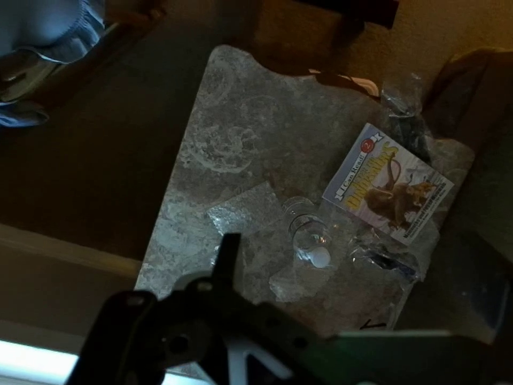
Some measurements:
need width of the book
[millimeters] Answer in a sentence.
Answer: From the image, the width of the book is estimated at 151 millimeters.
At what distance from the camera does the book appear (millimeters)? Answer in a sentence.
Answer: The z-distance from the camera to the book is 730 millimeters.
